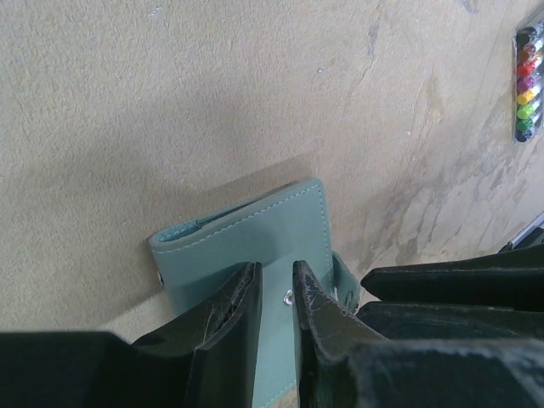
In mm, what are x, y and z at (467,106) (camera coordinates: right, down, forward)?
(133, -66, 238)

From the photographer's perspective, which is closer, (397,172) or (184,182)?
(184,182)

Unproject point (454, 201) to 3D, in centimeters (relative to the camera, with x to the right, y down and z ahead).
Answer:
(14.0, -0.2, 27.0)

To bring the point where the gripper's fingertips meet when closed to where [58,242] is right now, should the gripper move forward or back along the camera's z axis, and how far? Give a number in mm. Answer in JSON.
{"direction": "back", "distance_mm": 27}

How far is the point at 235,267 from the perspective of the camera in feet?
0.478

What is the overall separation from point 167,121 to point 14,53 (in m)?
0.044

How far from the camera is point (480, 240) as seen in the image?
1.076 ft

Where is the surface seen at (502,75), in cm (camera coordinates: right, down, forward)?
(16.7, -9.3, 25.2)

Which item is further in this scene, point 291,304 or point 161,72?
point 291,304

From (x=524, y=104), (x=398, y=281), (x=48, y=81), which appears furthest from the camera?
(x=524, y=104)

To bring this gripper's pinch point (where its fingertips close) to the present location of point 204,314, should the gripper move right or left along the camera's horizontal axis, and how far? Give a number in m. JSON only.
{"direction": "left", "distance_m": 0.018}

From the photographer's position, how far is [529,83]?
0.261 m

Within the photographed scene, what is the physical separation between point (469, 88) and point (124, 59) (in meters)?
0.215

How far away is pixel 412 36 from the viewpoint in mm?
185

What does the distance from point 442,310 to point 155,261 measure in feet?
0.350

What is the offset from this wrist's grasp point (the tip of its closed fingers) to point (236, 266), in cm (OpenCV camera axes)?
(-1.6, -0.2, -0.2)

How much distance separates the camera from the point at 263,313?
16.2 centimetres

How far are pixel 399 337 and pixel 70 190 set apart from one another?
126 mm

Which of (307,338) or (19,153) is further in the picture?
(19,153)

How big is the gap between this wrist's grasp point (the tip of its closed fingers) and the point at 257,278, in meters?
0.020

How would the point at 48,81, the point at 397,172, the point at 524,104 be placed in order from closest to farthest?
the point at 48,81 → the point at 397,172 → the point at 524,104

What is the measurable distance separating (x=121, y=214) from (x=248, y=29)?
8.0cm

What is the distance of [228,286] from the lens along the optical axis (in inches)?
4.38

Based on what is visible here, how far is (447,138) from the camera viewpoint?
23.6 centimetres

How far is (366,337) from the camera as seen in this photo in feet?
0.241

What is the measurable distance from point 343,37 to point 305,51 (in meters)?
0.022

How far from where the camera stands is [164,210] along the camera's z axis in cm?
13.8
